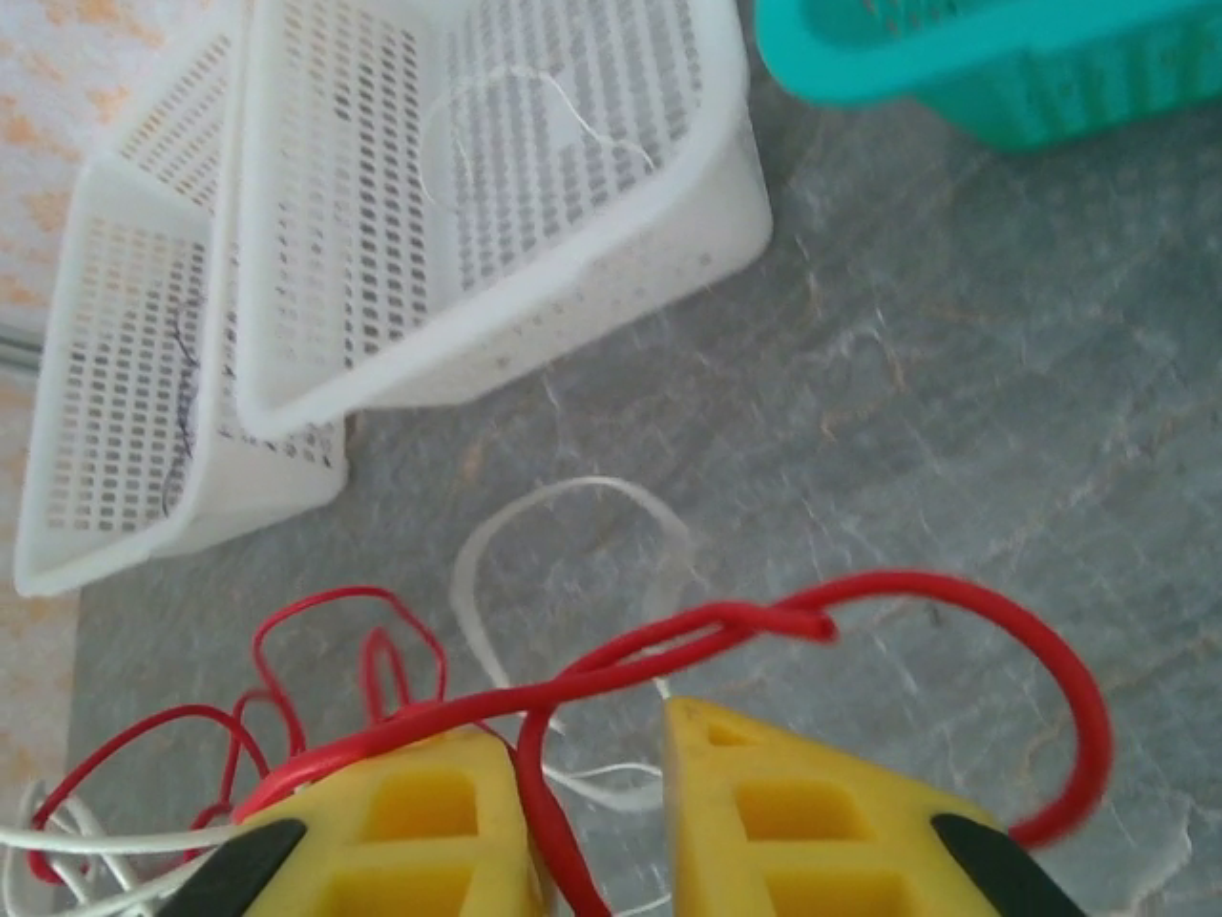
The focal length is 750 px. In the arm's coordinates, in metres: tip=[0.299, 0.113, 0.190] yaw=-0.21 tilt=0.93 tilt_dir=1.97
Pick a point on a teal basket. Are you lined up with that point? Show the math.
Teal basket: at (833, 46)
Spot straight below the gripper: (972, 684)
Gap right in the picture: about 0.013 m, after correcting for the viewing angle (in raw pixels, the point is left of the landing spot)
Gap up in the picture: about 0.152 m
Picture right, in the arm's axes = (cos(yaw), sin(yaw)) = (cos(-0.21), sin(-0.21)) = (0.978, -0.208)
Picture up, in the arm's axes = (-sin(yaw), cos(yaw)) = (0.208, 0.978)
Move = gap right * picture right + gap up * picture up = 0.013 * (0.978, -0.208) + 0.152 * (0.208, 0.978) = (0.044, 0.146) m
Goal = tip + move = (0.299, 0.113) + (0.044, 0.146) = (0.343, 0.259) m
Length of the move = sqrt(0.044^2 + 0.146^2) = 0.152 m
Lined up (within 0.02 m)? 0.152 >= 0.02, so no
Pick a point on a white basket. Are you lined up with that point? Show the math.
White basket: at (575, 132)
Spot straight below the gripper: (972, 684)
Gap right in the picture: about -0.153 m
Gap up in the picture: about 0.266 m
Picture right, in the arm's axes = (cos(yaw), sin(yaw)) = (cos(-0.21), sin(-0.21)) = (0.978, -0.208)
Picture up, in the arm's axes = (-sin(yaw), cos(yaw)) = (0.208, 0.978)
Move = gap right * picture right + gap up * picture up = -0.153 * (0.978, -0.208) + 0.266 * (0.208, 0.978) = (-0.094, 0.292) m
Goal = tip + move = (0.299, 0.113) + (-0.094, 0.292) = (0.205, 0.405) m
Length of the move = sqrt((-0.094)^2 + 0.292^2) = 0.307 m
Lined up (within 0.02 m)? 0.307 >= 0.02, so no
